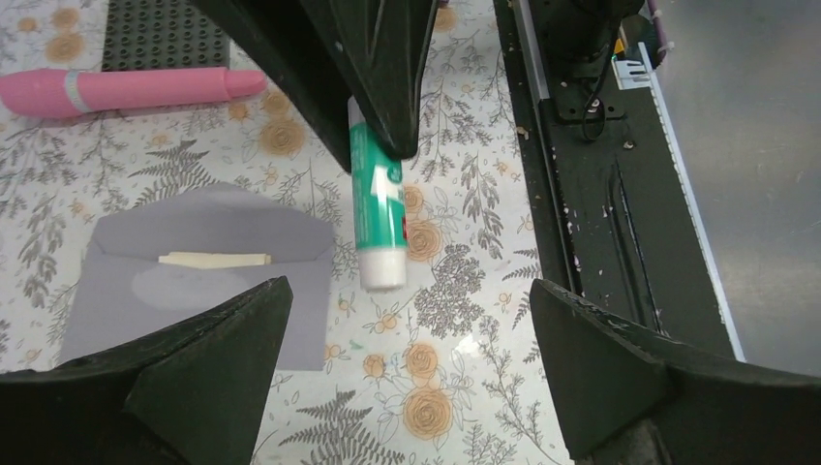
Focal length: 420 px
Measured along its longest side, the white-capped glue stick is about 5.7 cm.
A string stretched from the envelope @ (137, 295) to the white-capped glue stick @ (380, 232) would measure 31.9 cm.
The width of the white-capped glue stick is 1.8 cm.
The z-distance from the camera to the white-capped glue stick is 14.6 cm.
